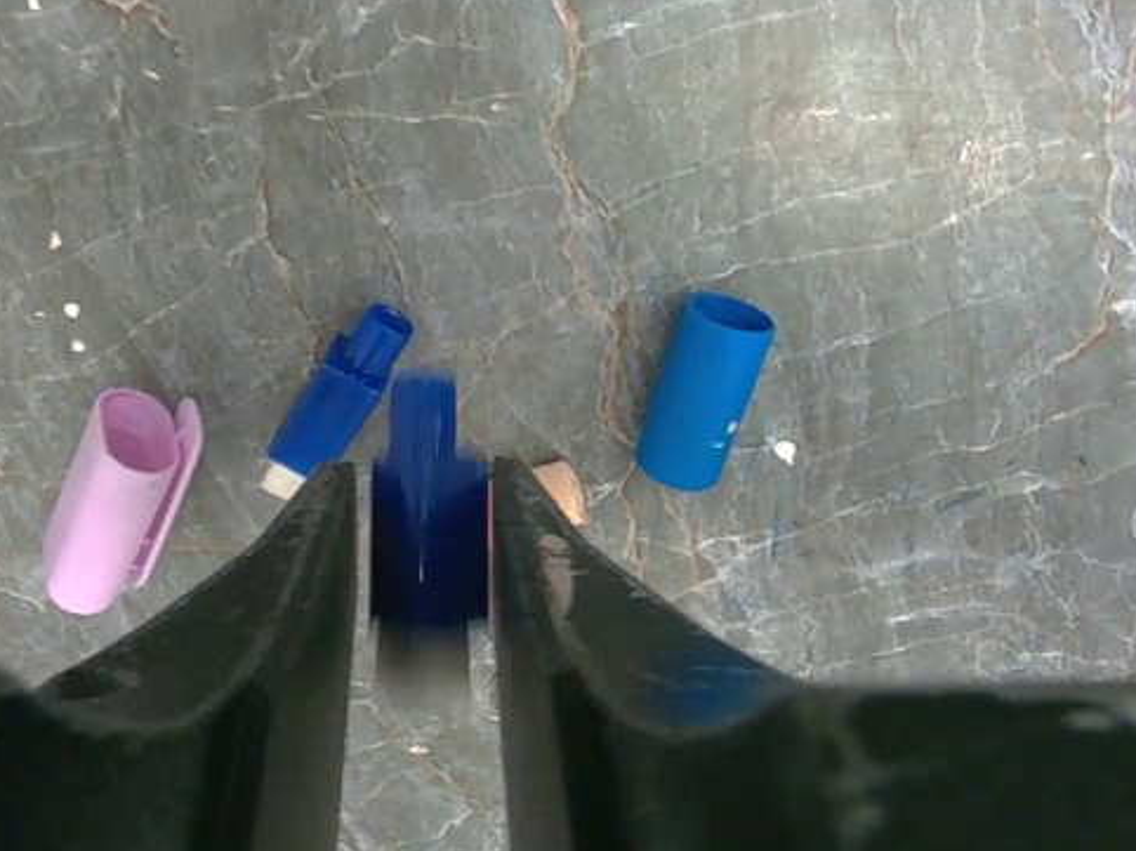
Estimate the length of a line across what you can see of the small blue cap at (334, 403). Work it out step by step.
Actual span ≈ 3.4 cm
Edge pixels: (293, 471), (394, 309)
Apparent span = √((394 − 293)² + (471 − 309)²) = 191 px
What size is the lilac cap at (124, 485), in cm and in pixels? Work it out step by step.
Actual span ≈ 4.3 cm
Edge pixels: (75, 611), (158, 401)
Apparent span = √((158 − 75)² + (611 − 401)²) = 226 px
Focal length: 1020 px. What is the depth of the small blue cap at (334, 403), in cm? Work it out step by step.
Distance = focal length × actual span / apparent span = 1020 × 3.4 / 191 = 18.2 cm
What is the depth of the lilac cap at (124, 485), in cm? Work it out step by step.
Distance = focal length × actual span / apparent span = 1020 × 4.3 / 226 = 19.4 cm
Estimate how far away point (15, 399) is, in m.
0.198
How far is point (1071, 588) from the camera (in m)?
0.189
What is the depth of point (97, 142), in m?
0.172
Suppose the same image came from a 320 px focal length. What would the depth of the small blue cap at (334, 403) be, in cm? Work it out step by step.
Distance = focal length × actual span / apparent span = 320 × 3.4 / 191 = 5.7 cm
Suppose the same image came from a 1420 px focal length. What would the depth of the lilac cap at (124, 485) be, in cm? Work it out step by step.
Distance = focal length × actual span / apparent span = 1420 × 4.3 / 226 = 27.0 cm
